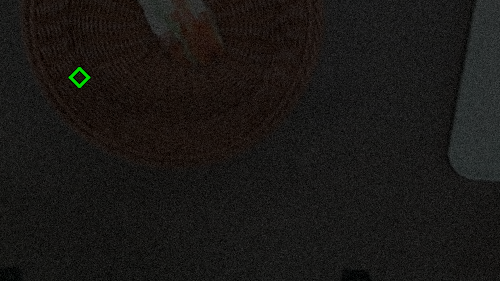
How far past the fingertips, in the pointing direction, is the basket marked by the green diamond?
40 cm.

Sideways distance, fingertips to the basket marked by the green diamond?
14 cm left.

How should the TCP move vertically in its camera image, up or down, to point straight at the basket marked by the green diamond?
Up.

